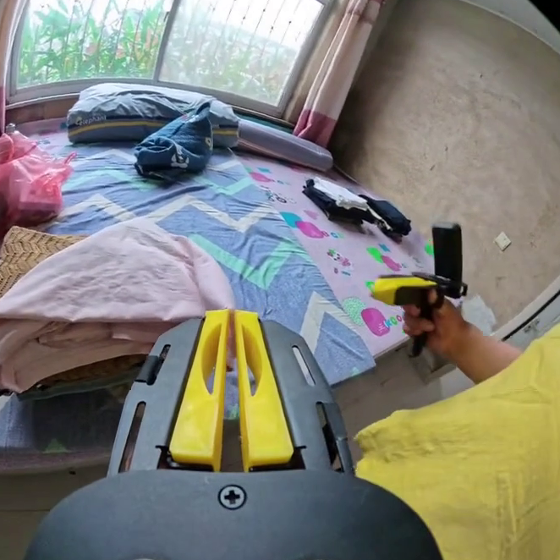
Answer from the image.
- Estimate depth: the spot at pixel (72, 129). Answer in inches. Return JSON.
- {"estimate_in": 27.3}
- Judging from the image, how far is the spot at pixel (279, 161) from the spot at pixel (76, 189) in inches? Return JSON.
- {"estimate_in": 51.2}
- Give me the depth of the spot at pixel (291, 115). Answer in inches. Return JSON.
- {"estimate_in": 70.8}
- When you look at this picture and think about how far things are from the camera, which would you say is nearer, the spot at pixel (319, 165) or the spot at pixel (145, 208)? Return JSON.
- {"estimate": "spot at pixel (145, 208)"}
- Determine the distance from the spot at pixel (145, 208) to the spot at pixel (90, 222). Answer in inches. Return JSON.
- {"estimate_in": 6.5}
